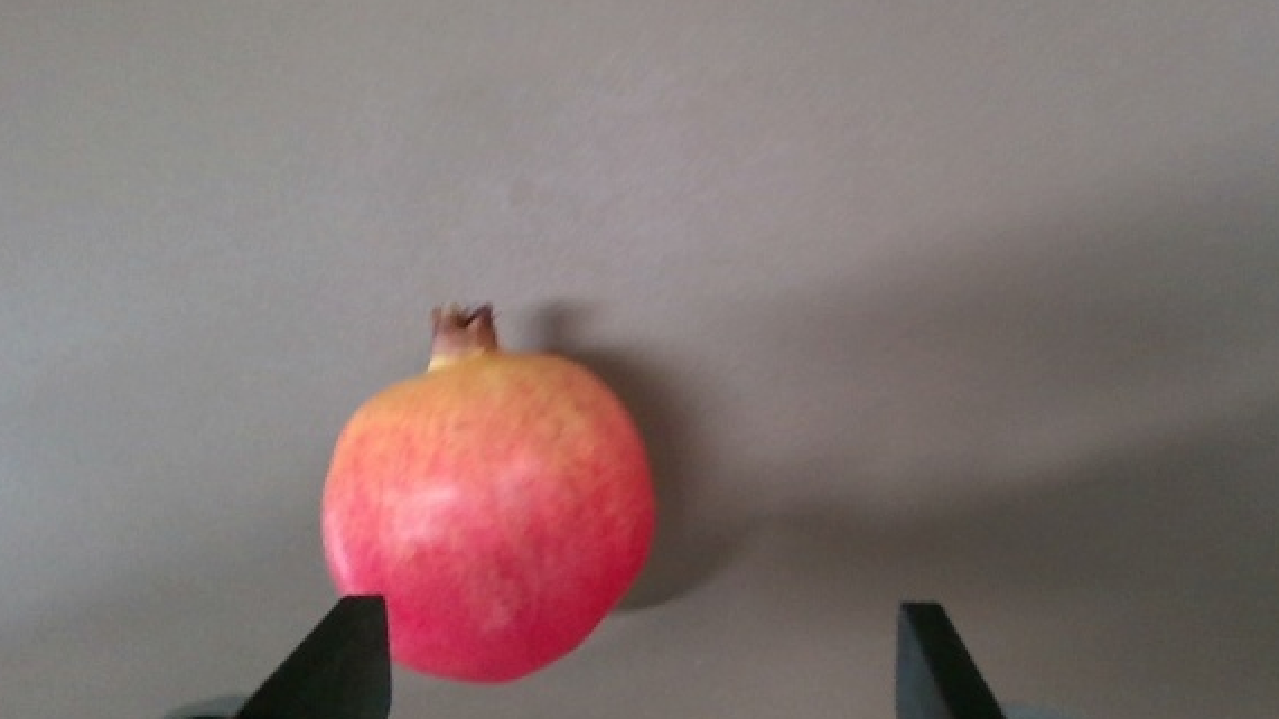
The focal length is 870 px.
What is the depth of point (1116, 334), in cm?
21.8
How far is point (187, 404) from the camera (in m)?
0.27
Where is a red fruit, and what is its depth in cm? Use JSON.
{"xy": [489, 505], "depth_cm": 17.8}
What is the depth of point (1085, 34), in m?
0.21
